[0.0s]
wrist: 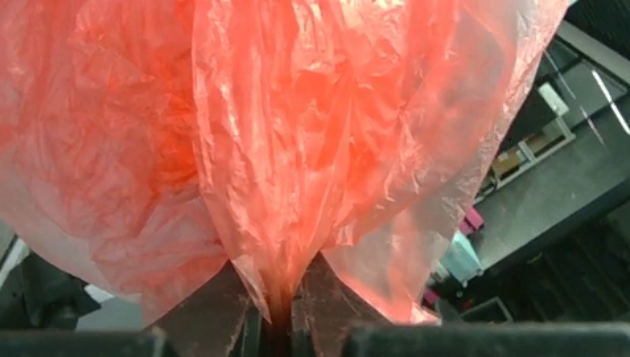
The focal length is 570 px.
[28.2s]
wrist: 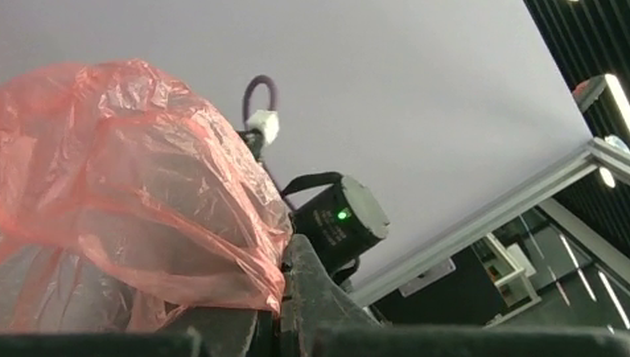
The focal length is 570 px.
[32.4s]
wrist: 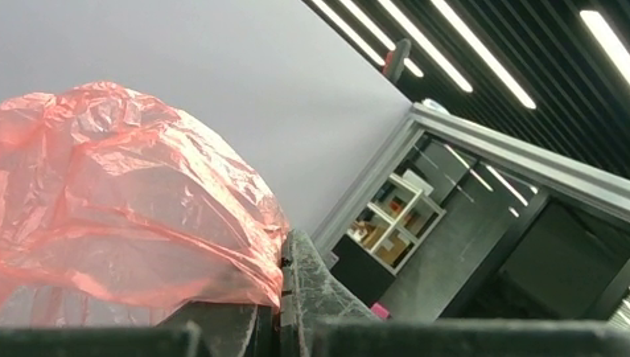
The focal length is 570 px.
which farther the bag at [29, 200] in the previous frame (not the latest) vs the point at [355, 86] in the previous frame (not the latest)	The point at [355, 86] in the previous frame (not the latest)
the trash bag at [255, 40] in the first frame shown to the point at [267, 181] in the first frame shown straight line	3 cm
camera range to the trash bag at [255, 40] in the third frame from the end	11 cm
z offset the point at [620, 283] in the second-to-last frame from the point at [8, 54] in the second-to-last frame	418 cm
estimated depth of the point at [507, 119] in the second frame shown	90 cm
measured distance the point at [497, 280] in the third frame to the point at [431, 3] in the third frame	270 cm
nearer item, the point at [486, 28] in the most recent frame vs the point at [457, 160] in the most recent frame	The point at [486, 28] in the most recent frame
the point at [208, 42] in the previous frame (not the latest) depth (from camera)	81 cm
